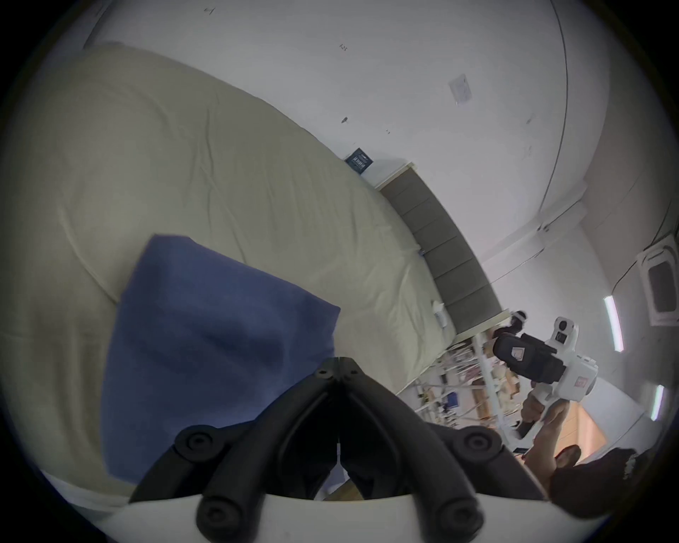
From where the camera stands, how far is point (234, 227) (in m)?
0.21

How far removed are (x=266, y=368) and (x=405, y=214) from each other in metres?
1.25

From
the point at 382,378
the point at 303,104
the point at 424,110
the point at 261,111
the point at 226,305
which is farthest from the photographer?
the point at 424,110

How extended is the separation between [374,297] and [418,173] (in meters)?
1.35

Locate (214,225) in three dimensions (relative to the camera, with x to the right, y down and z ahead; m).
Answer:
(-0.139, -0.053, 0.191)

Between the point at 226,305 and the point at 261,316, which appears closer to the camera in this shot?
the point at 226,305

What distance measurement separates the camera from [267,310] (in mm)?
199

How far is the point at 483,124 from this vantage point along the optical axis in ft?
3.29

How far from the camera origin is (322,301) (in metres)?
0.28

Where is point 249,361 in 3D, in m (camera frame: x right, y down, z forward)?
(-0.080, 0.079, 0.156)

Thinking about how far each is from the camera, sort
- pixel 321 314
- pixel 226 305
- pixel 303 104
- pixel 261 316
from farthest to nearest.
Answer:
pixel 303 104, pixel 321 314, pixel 261 316, pixel 226 305

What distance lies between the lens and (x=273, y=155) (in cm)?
37.1

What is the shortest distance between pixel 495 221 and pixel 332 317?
2139 millimetres

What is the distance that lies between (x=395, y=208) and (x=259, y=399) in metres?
1.32

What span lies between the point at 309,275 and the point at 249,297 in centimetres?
12.2

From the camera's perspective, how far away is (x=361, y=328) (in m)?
0.36

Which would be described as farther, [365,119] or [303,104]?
[365,119]

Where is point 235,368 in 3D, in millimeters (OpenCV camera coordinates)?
(-88, 81, 143)

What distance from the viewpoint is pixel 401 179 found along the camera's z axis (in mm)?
1306

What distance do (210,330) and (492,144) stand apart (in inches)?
81.14

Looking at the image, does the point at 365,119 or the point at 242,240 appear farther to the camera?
the point at 365,119

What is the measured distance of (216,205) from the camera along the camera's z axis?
0.667 feet

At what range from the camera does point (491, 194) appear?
1.46 metres
